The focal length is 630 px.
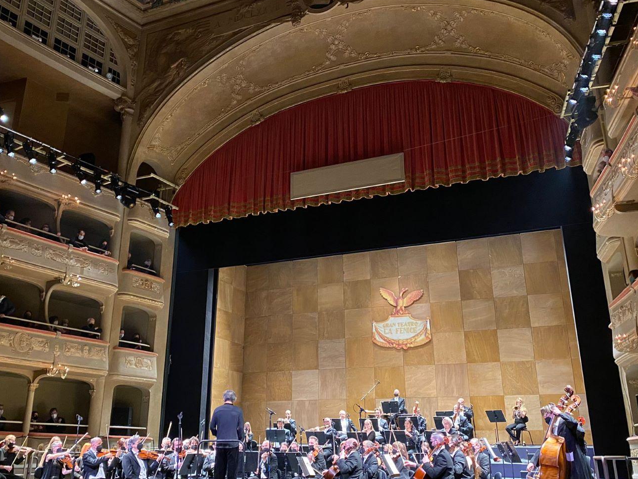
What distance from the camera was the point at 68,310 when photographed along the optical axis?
17258 mm

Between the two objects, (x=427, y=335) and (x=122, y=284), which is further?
(x=427, y=335)

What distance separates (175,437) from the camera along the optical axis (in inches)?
662

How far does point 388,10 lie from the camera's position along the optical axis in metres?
15.3

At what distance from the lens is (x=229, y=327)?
20554 millimetres

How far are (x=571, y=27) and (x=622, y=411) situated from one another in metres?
7.55

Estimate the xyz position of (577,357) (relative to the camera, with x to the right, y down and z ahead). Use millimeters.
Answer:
(6862, 3129, 17268)

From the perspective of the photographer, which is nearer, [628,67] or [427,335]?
[628,67]

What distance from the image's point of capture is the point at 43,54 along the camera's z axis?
596 inches

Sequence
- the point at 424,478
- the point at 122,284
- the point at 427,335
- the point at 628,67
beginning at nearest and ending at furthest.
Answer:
the point at 424,478 < the point at 628,67 < the point at 122,284 < the point at 427,335

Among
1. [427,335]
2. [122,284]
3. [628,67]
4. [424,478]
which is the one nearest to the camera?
[424,478]

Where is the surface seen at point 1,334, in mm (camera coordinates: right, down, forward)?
(-6760, 2025, 13176)

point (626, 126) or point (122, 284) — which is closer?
point (626, 126)

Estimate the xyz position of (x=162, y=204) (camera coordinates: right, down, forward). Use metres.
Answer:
(-4.46, -0.99, 17.81)

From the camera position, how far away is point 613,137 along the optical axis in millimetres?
10725

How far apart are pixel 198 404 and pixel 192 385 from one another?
0.55m

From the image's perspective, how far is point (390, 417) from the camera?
44.5 ft

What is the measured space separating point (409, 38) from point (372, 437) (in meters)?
9.96

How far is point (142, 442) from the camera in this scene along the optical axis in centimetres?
1252

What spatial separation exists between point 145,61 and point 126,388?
9343 mm

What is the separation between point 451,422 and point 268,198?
28.3 ft

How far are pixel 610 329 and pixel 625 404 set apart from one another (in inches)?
53.7

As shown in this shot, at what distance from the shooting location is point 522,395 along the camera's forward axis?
17.6 metres
